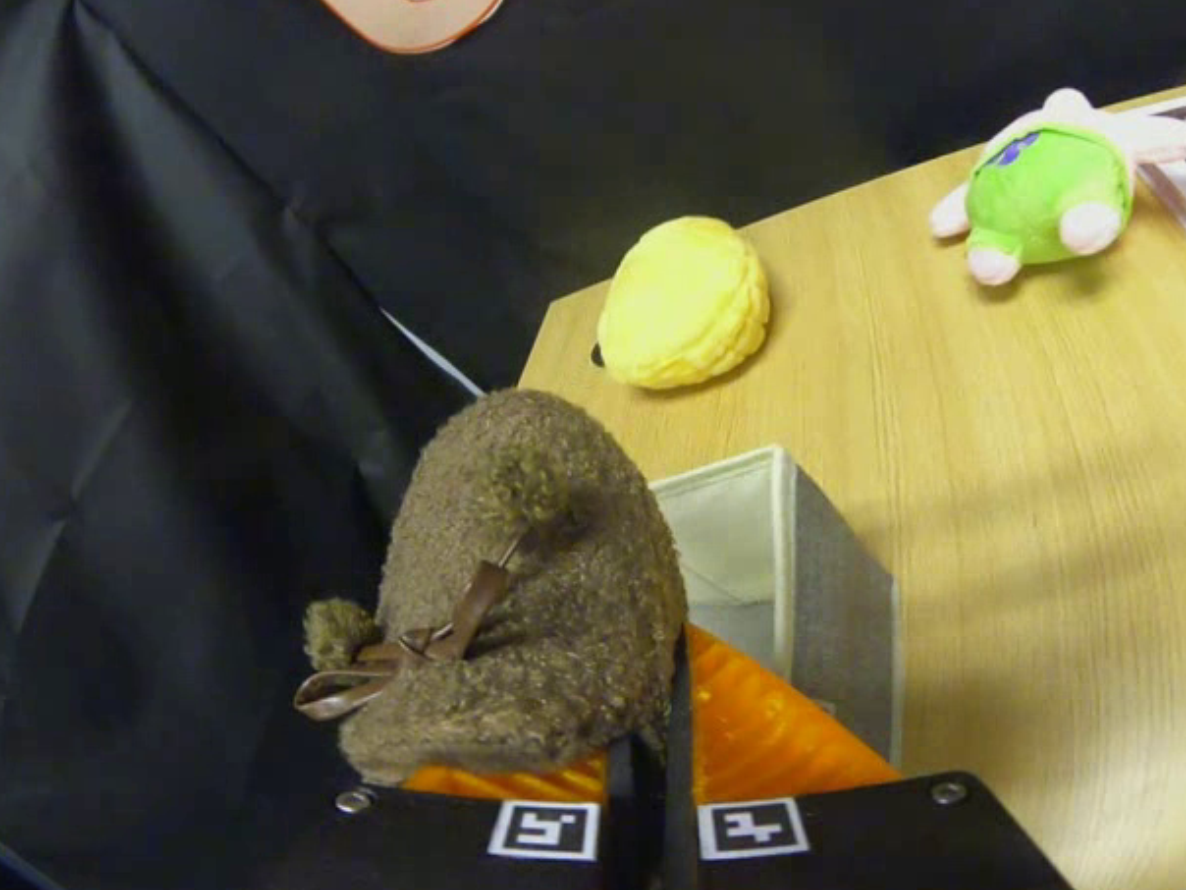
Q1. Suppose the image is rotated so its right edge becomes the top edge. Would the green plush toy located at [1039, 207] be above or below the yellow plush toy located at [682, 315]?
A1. Above.

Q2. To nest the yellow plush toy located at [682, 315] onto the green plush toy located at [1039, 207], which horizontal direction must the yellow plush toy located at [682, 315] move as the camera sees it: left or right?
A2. Right.

